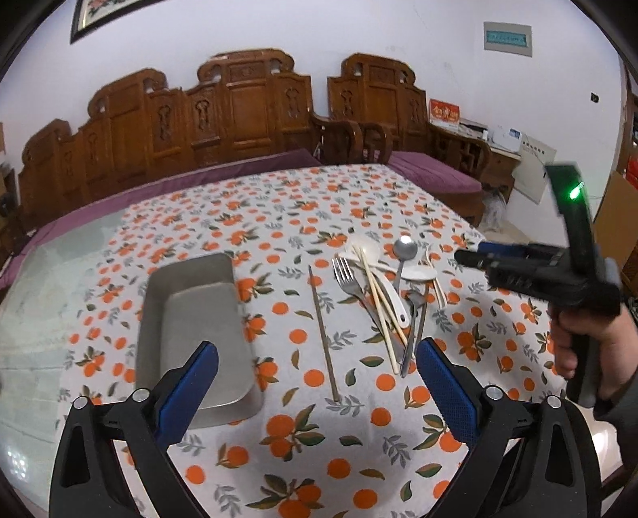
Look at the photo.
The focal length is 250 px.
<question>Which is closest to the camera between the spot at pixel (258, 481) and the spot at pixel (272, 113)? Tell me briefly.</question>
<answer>It looks like the spot at pixel (258, 481) is nearer.</answer>
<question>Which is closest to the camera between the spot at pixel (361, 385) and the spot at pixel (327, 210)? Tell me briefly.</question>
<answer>It looks like the spot at pixel (361, 385) is nearer.</answer>
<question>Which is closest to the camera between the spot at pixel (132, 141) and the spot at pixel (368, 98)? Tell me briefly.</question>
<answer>It looks like the spot at pixel (132, 141) is nearer.</answer>
